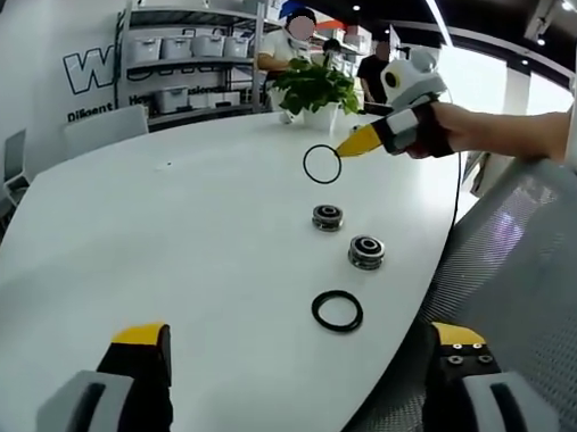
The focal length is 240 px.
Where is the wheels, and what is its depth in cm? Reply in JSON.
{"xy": [328, 216], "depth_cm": 31.8}
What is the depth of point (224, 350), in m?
0.162
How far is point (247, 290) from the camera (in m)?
0.221
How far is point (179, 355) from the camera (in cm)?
15.0
